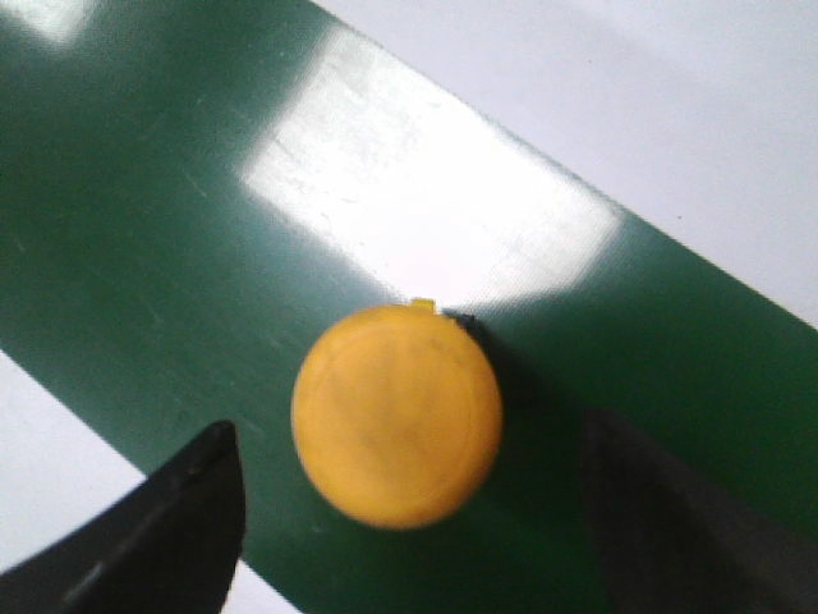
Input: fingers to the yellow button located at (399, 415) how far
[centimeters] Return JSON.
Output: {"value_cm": 1.0}
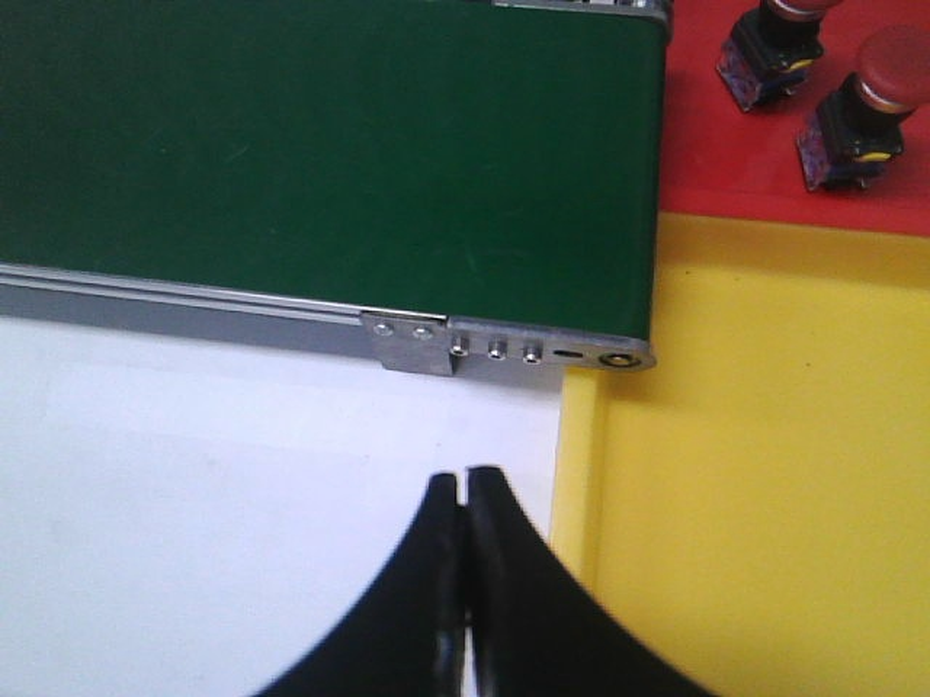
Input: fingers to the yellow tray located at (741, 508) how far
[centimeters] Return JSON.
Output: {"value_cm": 22.8}
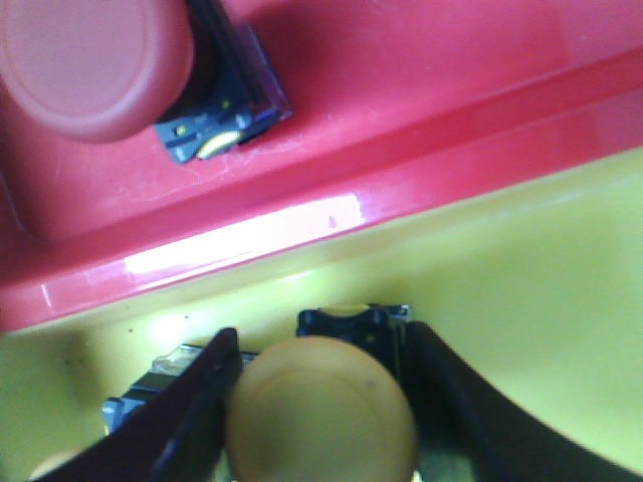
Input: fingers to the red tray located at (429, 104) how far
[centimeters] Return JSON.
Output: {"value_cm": 8.5}
